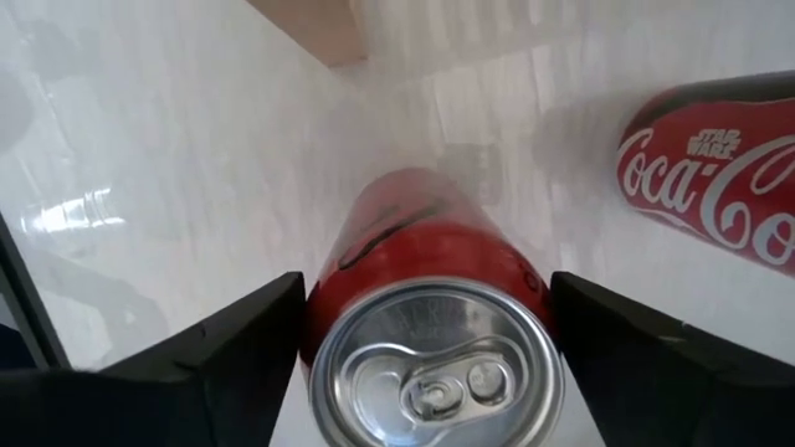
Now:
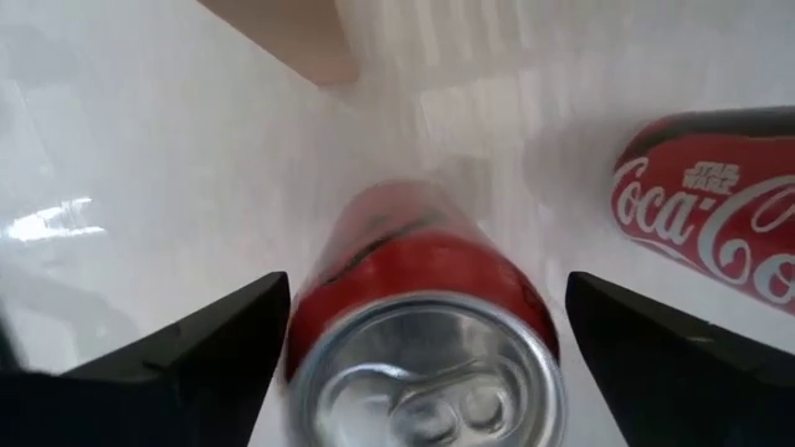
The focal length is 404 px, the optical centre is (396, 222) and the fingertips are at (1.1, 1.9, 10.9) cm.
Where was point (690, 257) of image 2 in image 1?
[693, 224]
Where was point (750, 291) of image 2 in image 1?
[750, 254]
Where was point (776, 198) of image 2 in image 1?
[775, 159]
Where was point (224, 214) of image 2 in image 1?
[240, 199]
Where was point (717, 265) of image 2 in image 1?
[718, 230]
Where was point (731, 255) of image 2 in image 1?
[731, 219]
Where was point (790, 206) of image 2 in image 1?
[788, 166]
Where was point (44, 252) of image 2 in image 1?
[70, 243]
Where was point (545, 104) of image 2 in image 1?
[552, 84]
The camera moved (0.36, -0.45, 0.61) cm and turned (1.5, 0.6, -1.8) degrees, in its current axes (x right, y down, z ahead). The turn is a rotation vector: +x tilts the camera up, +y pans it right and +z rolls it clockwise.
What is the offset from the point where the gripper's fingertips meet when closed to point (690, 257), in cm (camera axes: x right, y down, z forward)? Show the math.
In image 1: (693, 224)
Lens distortion: small
Without the rotation = (693, 224) rotated by (-1.5, -0.6, 1.8) degrees = (686, 244)
Shift in y = 244 - 257 = -13 px
Pixels from centre = 244 - 222 = 22 px
Depth = (focal length * move down - pixels from centre * move ahead) / shift = (404 * (-0.45) - 22 * 0.61) / (-13) = (-181.8 - 13.42) / (-13) = -195.22 / (-13) = 15.0 cm
Right of the camera = (x - centre x) * depth / focal length = (690 - 396) * 15.0 / 404 = 10.9 cm
Down from the camera = (y - centre y) * depth / focal length = (257 - 222) * 15.0 / 404 = 1.3 cm
From the fingertips = (right, down, depth) - fingertips = (10.9, 1.3, 15.0) - (1.1, 1.9, 10.9) = (9.8, -0.6, 4.1) cm
Between the fingers? no
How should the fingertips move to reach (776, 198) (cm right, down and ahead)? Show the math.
In image 1: (775, 159)
Lens distortion: small
Without the rotation = (775, 159) rotated by (-1.5, -0.6, 1.8) degrees = (767, 182)
Shift in y = 182 - 198 = -16 px
Pixels from centre = 182 - 222 = -40 px
Depth = (focal length * move down - pixels from centre * move ahead) / shift = (404 * (-0.45) - (-40) * 0.61) / (-16) = (-181.8 - (-24.4)) / (-16) = -157.4 / (-16) = 9.8 cm
Right of the camera = (x - centre x) * depth / focal length = (776 - 396) * 9.8 / 404 = 9.2 cm
Down from the camera = (y - centre y) * depth / focal length = (198 - 222) * 9.8 / 404 = -0.6 cm
From the fingertips = (right, down, depth) - fingertips = (9.2, -0.6, 9.8) - (1.1, 1.9, 10.9) = (8.1, -2.5, -1.1) cm
Between the fingers? no
